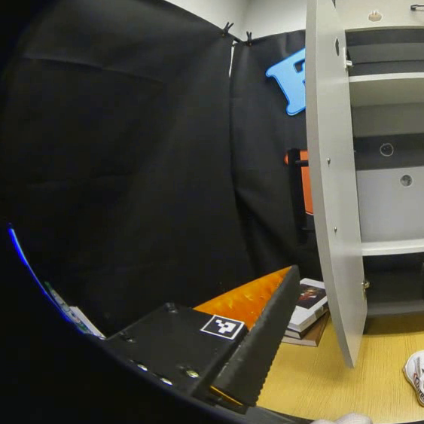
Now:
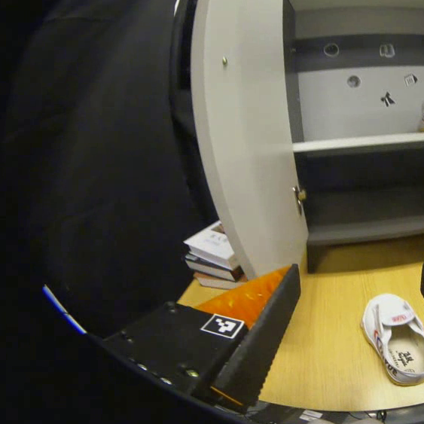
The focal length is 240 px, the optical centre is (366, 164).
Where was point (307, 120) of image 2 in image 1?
[365, 217]
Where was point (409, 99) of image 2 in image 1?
out of view
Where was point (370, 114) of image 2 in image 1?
[421, 212]
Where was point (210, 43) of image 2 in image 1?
[327, 224]
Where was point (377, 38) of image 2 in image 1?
out of view
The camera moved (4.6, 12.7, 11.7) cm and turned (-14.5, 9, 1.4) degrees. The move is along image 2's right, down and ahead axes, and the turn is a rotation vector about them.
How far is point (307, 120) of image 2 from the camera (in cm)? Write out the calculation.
Same point in image 1: (365, 217)
Lens distortion: too large to triangulate
Depth ≈ 68.8 cm
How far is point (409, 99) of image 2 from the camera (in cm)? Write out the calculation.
Same point in image 1: out of view, so can't triangulate
Depth ≈ 70.4 cm
